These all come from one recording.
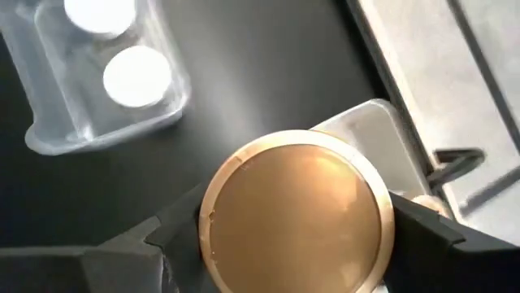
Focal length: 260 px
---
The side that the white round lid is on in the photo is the left.
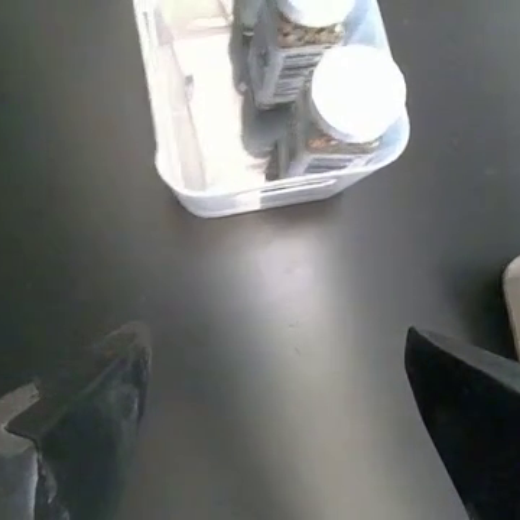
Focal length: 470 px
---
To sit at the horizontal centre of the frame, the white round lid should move left.
